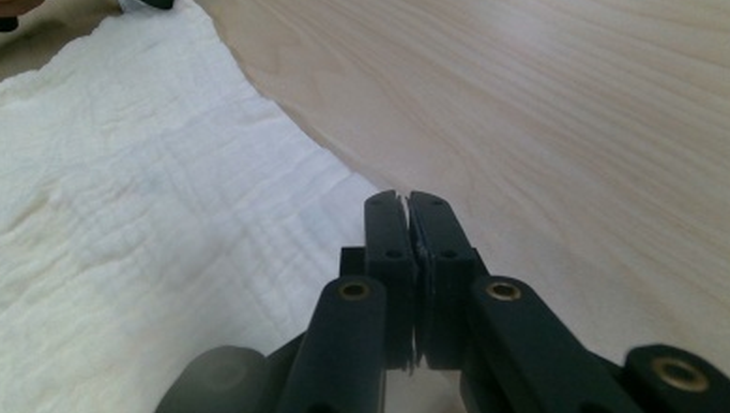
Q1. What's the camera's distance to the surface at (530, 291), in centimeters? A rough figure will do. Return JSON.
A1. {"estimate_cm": 7}

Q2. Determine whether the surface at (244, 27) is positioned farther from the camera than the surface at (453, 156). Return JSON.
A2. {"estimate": true}

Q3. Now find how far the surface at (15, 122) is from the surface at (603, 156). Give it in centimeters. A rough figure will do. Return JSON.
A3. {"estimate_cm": 31}

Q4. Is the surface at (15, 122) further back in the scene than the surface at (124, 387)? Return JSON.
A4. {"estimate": true}

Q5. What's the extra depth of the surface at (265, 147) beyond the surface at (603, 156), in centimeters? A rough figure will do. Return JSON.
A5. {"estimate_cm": 4}

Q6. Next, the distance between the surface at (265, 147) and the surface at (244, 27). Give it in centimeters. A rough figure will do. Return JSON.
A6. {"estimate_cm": 10}

